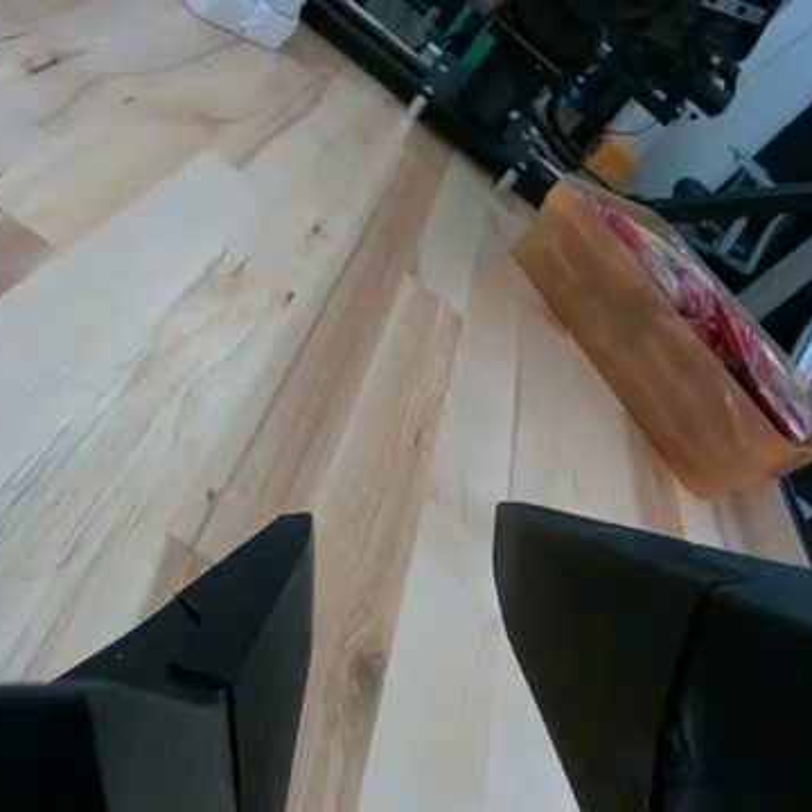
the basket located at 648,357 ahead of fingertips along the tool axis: 39 cm
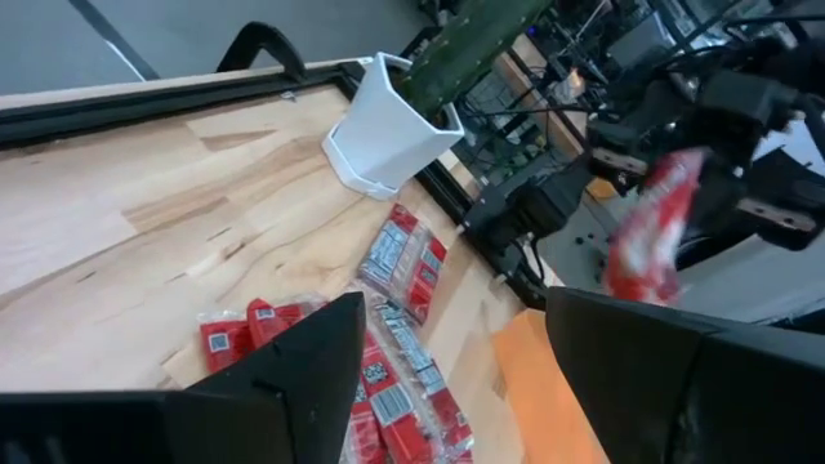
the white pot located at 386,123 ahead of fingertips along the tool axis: 42 cm
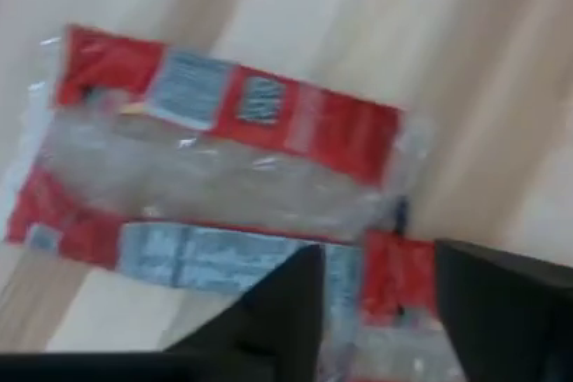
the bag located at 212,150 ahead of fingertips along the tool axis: 12 cm
